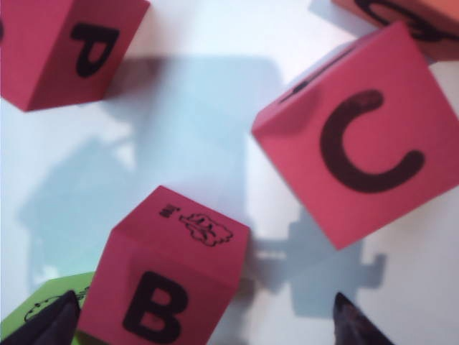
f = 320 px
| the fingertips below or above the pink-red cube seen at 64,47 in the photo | below |
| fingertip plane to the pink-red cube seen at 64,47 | 47 mm |
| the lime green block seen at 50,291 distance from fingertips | 122 mm |
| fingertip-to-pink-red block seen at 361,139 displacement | 46 mm right, then 41 mm up, then 24 mm forward |
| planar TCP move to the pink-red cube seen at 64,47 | 46 mm left, then 64 mm up |
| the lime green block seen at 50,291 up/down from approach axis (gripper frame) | 60 mm down |
